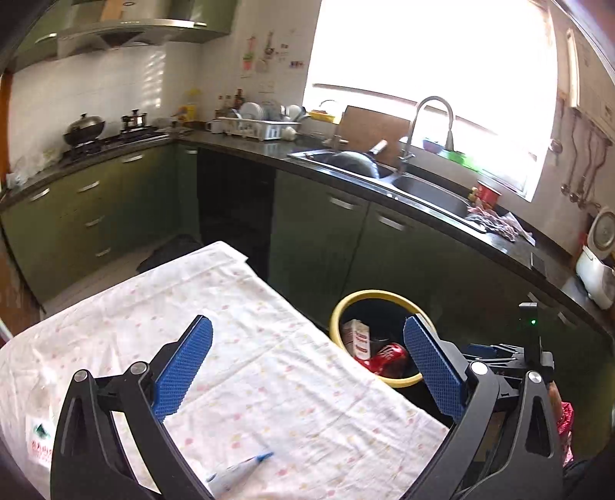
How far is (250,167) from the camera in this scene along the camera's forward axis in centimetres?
97.8

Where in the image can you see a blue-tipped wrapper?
(240, 467)

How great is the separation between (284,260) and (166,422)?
0.931 metres

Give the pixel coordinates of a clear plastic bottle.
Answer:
(40, 419)

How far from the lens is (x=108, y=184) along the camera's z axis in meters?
0.975

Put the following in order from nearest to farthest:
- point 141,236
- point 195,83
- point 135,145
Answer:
1. point 135,145
2. point 141,236
3. point 195,83

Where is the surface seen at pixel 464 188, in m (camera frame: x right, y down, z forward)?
(0.800, -0.328, 0.966)

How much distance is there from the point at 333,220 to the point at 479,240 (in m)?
0.519

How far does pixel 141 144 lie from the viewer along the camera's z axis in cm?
104.8

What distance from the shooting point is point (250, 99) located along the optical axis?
142.9 cm

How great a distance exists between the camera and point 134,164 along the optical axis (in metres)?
1.076

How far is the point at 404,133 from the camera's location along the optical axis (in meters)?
1.040

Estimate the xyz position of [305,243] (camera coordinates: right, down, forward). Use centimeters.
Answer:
(-0.1, -4.4, 98.6)

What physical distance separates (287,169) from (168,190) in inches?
39.20

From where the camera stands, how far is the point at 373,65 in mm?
990

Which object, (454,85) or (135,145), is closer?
(454,85)

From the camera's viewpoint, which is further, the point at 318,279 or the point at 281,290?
the point at 281,290

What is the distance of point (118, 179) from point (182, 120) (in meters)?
0.879

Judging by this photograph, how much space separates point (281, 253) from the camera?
1095 millimetres

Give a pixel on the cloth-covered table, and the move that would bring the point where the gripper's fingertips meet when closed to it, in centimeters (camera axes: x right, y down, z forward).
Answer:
[238, 308], offset (-10.7, 5.3, 23.4)

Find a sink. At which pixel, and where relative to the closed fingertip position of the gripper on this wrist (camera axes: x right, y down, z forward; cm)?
(422, 192), offset (53.0, -31.0, 82.2)
